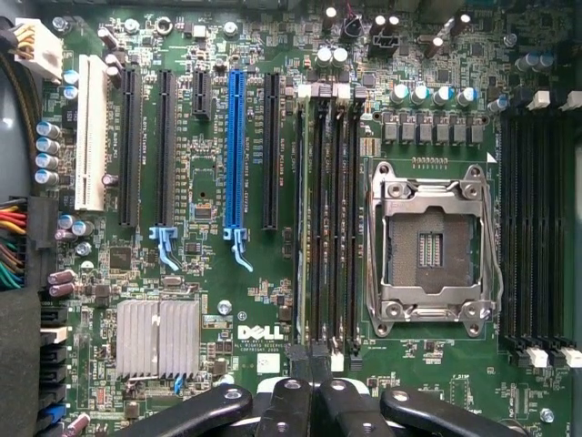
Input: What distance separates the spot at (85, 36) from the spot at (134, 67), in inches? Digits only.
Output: 1.4
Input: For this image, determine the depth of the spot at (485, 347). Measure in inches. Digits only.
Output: 8.5
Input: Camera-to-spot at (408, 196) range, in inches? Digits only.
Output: 8.4
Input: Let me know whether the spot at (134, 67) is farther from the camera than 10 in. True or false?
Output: False.
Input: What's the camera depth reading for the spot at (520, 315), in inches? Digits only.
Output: 8.4
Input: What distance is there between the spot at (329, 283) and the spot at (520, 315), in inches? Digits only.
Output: 4.6
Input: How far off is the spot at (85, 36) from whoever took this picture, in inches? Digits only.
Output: 8.4
